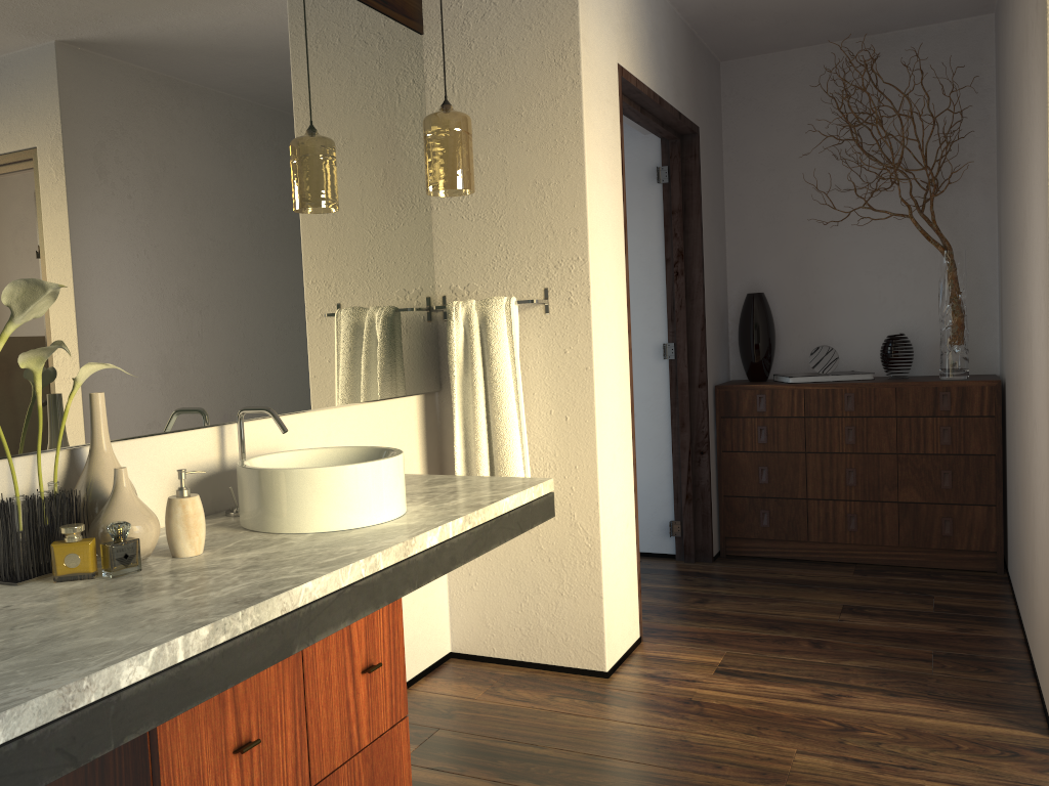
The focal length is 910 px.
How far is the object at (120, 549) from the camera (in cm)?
153.2
